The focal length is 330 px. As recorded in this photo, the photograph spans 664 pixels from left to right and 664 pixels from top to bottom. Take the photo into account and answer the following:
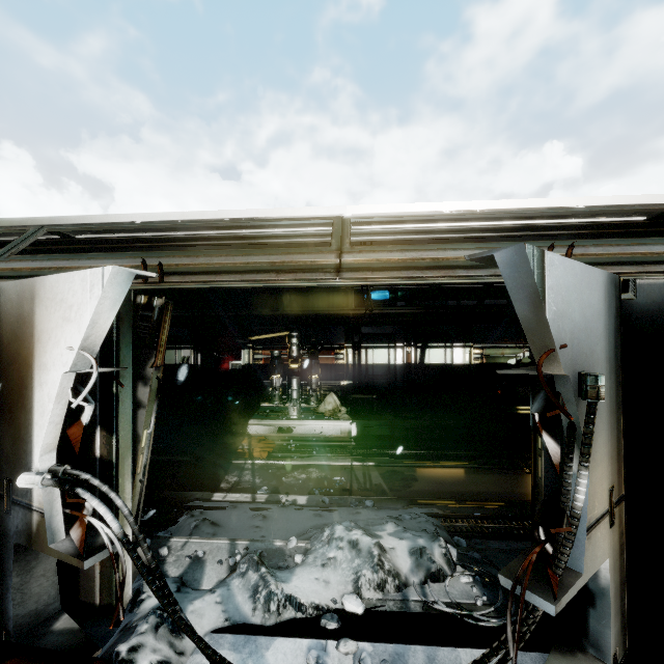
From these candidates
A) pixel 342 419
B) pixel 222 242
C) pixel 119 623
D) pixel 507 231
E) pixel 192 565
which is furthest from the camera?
pixel 342 419

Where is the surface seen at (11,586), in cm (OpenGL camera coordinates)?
(-232, -185, -241)

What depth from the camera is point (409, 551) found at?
10.8 feet

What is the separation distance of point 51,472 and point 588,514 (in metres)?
3.50

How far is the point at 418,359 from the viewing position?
423 inches

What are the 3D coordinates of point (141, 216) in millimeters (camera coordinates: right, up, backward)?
(-3412, 2073, -5949)

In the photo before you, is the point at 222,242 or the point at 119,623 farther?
the point at 222,242

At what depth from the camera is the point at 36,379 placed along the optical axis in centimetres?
230

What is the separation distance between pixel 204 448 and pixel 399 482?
4.51 meters

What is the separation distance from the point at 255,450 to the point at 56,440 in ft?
18.7

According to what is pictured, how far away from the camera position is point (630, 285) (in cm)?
251

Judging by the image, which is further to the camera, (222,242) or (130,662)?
(222,242)

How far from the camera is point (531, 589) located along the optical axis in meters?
1.81

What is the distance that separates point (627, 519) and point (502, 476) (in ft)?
14.2

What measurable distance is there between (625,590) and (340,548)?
86.8 inches

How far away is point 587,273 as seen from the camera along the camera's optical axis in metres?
2.05

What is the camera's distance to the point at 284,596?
2.75 m

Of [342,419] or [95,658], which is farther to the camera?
[342,419]

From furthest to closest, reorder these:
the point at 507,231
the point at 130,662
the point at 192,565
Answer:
the point at 507,231
the point at 192,565
the point at 130,662

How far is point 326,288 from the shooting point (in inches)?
360

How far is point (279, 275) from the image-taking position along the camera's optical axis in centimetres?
295

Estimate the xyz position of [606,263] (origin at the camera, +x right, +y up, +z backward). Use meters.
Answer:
(2.31, 0.58, -2.80)

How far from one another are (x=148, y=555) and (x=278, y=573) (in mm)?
1348
